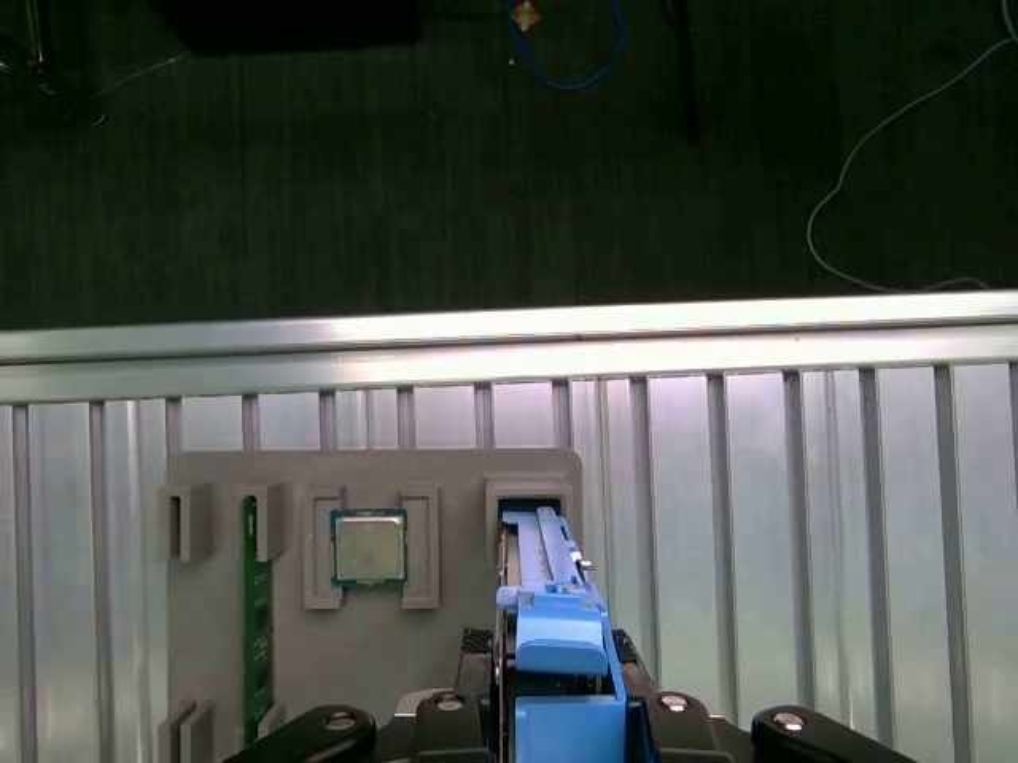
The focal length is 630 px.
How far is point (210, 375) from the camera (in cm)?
31.9
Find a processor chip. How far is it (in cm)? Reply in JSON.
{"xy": [369, 539], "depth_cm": 29.8}
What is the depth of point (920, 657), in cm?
31.9
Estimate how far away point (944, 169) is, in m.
1.161
